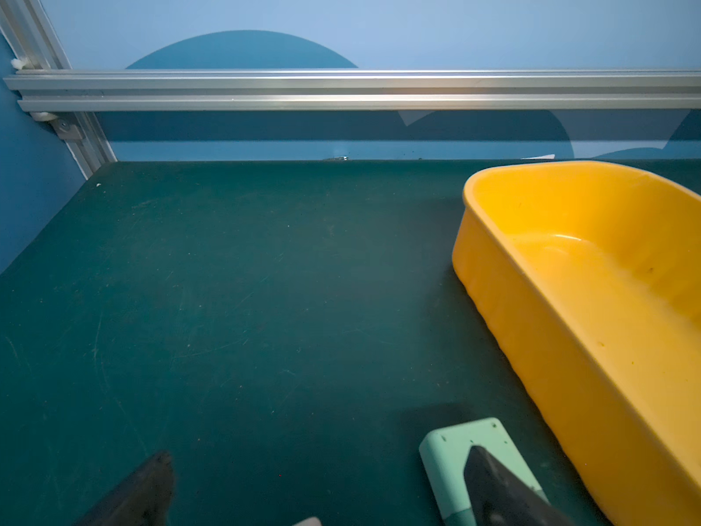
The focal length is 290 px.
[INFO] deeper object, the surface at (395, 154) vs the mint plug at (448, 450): the surface at (395, 154)
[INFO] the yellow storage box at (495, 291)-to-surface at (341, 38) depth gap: 13.4 centimetres
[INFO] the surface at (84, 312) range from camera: 20.5 centimetres
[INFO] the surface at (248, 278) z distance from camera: 24.1 centimetres
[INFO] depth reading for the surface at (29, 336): 18.6 centimetres
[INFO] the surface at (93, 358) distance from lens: 18.0 centimetres
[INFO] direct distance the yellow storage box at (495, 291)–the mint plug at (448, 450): 10.5 centimetres
